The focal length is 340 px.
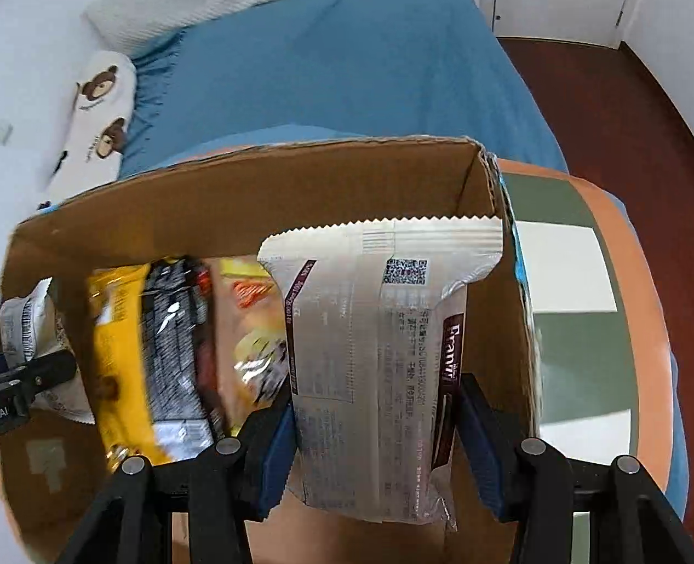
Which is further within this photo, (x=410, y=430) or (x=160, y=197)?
(x=160, y=197)

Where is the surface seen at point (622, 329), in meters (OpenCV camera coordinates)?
(0.196, 0.033, 0.181)

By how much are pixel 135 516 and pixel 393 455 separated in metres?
0.075

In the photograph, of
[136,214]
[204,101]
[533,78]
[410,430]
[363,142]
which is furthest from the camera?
[533,78]

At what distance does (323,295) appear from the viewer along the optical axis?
0.095 m

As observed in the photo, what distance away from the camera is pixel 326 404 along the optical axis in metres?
0.097

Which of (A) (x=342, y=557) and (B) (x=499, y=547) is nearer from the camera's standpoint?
(B) (x=499, y=547)

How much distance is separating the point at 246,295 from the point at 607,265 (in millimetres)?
260

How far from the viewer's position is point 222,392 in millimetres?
194

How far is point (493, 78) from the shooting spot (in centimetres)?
63.0

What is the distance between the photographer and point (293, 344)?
0.098 meters

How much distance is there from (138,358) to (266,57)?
3.186 ft

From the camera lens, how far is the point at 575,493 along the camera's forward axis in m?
0.054

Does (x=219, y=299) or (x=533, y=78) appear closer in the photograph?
(x=219, y=299)

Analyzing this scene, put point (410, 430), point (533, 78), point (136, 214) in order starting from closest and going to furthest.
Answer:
point (410, 430)
point (136, 214)
point (533, 78)

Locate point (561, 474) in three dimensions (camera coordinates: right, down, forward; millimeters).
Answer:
(48, 44, 56)

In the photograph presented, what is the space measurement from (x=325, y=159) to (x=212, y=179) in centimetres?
5.5

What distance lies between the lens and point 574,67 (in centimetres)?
112.2

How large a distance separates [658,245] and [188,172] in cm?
138.9

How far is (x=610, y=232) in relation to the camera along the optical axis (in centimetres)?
21.8

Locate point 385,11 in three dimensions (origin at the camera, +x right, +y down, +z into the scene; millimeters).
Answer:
(93, -827, 782)

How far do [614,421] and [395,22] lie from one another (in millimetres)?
1042

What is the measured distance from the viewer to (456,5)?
745 millimetres
